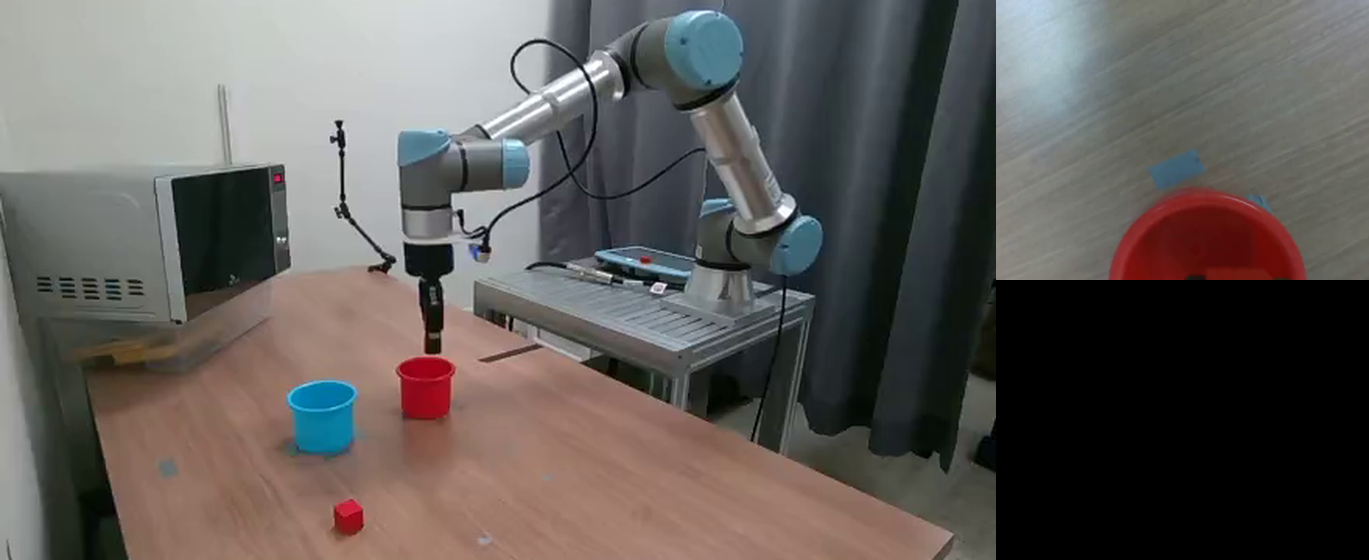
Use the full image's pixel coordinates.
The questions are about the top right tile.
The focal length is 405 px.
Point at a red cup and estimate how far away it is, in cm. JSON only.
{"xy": [1205, 256], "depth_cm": 26.4}
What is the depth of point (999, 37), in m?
0.26
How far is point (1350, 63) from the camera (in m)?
0.26
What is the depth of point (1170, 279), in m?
0.26
